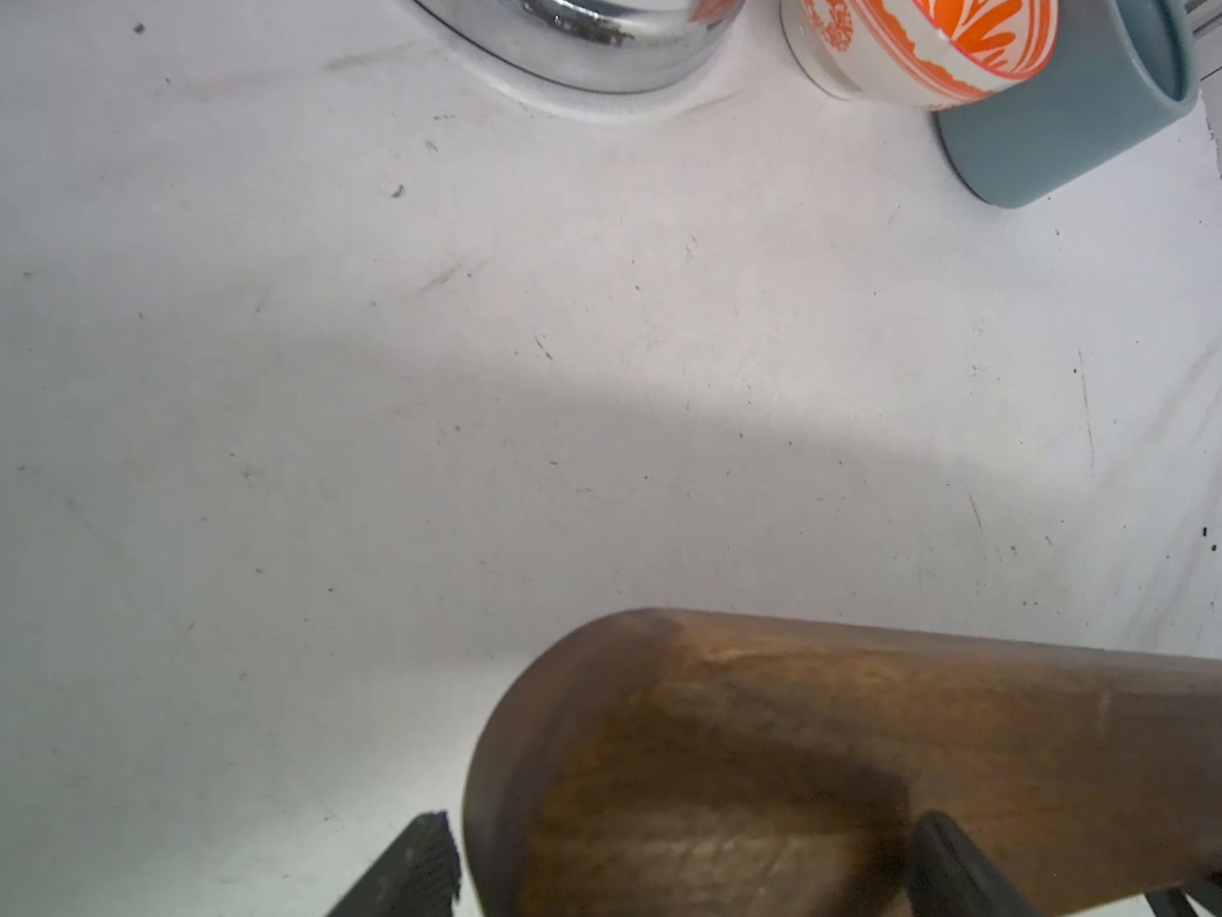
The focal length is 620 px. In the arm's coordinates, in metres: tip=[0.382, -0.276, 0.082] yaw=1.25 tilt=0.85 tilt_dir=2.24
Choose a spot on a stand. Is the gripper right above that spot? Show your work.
Stand: at (806, 774)
Going straight down, the gripper lands at: (669, 840)
Gap right in the picture ≈ 0.008 m
Gap up in the picture ≈ 0.012 m
Picture right, in the arm's axes = (cos(yaw), sin(yaw)) = (cos(1.25), sin(1.25)) = (0.315, 0.949)
Picture up, in the arm's axes = (-sin(yaw), cos(yaw)) = (-0.949, 0.315)
Move = gap right × picture right + gap up × picture up = 0.008 × (0.315, 0.949) + 0.012 × (-0.949, 0.315) = (-0.009, 0.011) m
Target = tip + move = (0.382, -0.276) + (-0.009, 0.011) = (0.373, -0.265) m
Distance to move = √((-0.009)² + 0.011²) = 0.014 m
Lined up (within 0.02 m)? 0.014 < 0.02, so yes
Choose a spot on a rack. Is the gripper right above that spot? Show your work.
Rack: at (584, 26)
Going straight down, the gripper lands at: (669, 840)
Gap right in the picture ≈ 0.000 m
Gap up in the picture ≈ 0.179 m
Picture right, in the arm's axes = (cos(yaw), sin(yaw)) = (cos(1.25), sin(1.25)) = (0.315, 0.949)
Picture up, in the arm's axes = (-sin(yaw), cos(yaw)) = (-0.949, 0.315)
Move = gap right × picture right + gap up × picture up = 0.000 × (0.315, 0.949) + 0.179 × (-0.949, 0.315) = (-0.170, 0.056) m
Target = tip + move = (0.382, -0.276) + (-0.170, 0.056) = (0.212, -0.220) m
Distance to move = √((-0.170)² + 0.056²) = 0.179 m
Lined up (within 0.02 m)? 0.179 ≥ 0.02, so no
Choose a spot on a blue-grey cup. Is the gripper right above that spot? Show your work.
Blue-grey cup: at (1096, 77)
Going straight down, the gripper lands at: (669, 840)
Gap right in the picture ≈ 0.180 m
Gap up in the picture ≈ 0.215 m
Picture right, in the arm's axes = (cos(yaw), sin(yaw)) = (cos(1.25), sin(1.25)) = (0.315, 0.949)
Picture up, in the arm's axes = (-sin(yaw), cos(yaw)) = (-0.949, 0.315)
Move = gap right × picture right + gap up × picture up = 0.180 × (0.315, 0.949) + 0.215 × (-0.949, 0.315) = (-0.147, 0.239) m
Target = tip + move = (0.382, -0.276) + (-0.147, 0.239) = (0.235, -0.037) m
Distance to move = √((-0.147)² + 0.239²) = 0.281 m
Lined up (within 0.02 m)? 0.281 ≥ 0.02, so no
